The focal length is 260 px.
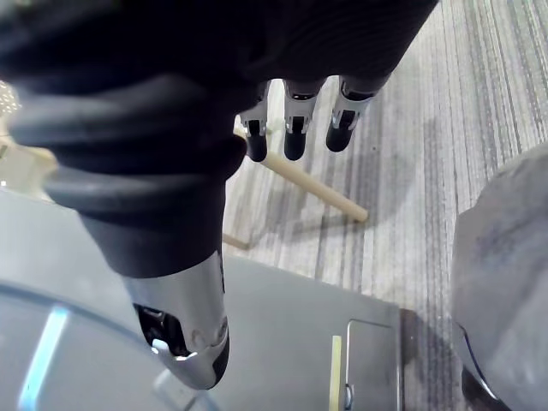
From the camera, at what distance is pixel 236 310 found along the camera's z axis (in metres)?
0.235

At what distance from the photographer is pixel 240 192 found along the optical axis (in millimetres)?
925

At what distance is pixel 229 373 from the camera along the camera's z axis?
21.3 centimetres

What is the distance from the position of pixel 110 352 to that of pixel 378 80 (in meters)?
0.218

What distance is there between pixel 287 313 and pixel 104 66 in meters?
0.258

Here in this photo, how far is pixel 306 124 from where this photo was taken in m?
0.162

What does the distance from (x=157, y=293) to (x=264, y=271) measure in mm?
201

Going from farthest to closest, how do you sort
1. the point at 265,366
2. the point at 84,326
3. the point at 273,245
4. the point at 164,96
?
the point at 273,245
the point at 265,366
the point at 84,326
the point at 164,96

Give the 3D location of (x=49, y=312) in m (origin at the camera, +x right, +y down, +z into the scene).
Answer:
(-0.140, 0.063, 0.162)

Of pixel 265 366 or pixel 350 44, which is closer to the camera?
pixel 350 44

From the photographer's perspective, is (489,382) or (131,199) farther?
(489,382)

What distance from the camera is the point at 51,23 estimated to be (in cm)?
3.4

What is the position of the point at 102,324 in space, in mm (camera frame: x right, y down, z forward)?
(-113, 75, 175)

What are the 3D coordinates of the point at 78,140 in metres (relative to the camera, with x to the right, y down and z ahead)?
(-0.033, -0.013, 0.045)

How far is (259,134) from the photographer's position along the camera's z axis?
0.515ft

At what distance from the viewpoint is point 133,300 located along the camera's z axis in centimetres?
6.7

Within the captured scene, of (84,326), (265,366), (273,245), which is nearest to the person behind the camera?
(84,326)

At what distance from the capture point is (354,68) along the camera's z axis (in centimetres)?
7.0

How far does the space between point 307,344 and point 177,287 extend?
0.240 metres

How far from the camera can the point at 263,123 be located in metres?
0.152

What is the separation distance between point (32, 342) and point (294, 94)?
0.212m

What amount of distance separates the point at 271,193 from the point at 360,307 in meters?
0.484

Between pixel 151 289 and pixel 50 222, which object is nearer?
pixel 151 289
